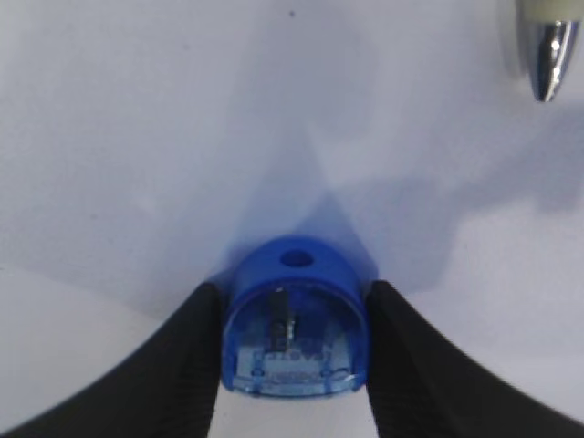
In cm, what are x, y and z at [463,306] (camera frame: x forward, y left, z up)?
(12.2, -4.6, -2.8)

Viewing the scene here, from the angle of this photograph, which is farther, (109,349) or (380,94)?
(109,349)

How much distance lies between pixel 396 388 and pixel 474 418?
28 millimetres

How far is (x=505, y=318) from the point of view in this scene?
124 millimetres

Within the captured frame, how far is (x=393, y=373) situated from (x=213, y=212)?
5.4cm

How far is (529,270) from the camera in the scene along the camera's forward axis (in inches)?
4.65

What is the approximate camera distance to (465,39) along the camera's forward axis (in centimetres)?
9.4

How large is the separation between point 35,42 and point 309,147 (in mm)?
61

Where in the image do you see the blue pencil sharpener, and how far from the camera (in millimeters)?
[294,322], 103 millimeters

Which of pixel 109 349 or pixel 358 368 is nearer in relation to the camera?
pixel 358 368

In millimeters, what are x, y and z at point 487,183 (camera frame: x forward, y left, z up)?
(107, -46, 4)

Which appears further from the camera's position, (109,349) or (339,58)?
(109,349)

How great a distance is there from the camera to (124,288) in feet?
0.385

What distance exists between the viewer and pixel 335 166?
10.5 cm

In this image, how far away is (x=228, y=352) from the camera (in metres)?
0.105

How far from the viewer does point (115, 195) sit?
10.6cm

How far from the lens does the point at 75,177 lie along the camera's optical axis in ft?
0.342

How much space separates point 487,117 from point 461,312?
5.4 centimetres
